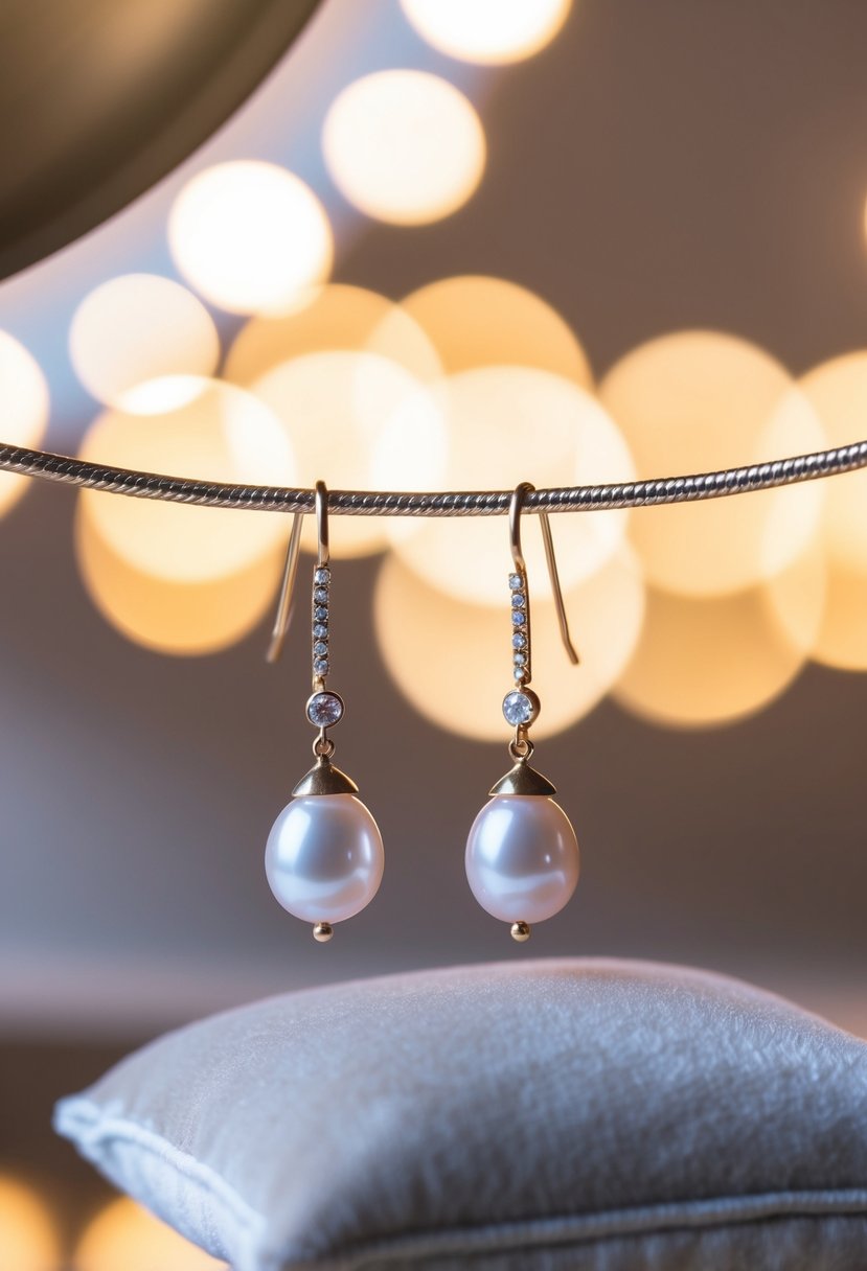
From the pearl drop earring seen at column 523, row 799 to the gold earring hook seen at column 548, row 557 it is 2.1 centimetres.
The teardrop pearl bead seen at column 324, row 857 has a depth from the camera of 17.3 centimetres.
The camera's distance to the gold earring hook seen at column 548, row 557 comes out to 17.5 centimetres.
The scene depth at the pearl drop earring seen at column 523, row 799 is 17.2 centimetres.
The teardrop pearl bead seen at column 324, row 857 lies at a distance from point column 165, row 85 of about 12.5 centimetres.
